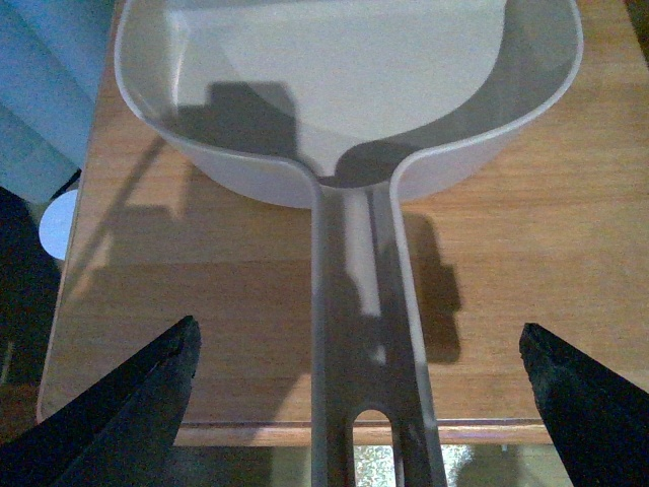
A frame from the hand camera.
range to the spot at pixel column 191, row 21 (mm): 248
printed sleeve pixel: not in the image
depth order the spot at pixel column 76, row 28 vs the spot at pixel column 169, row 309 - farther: spot at pixel column 76, row 28
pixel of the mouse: mouse not visible
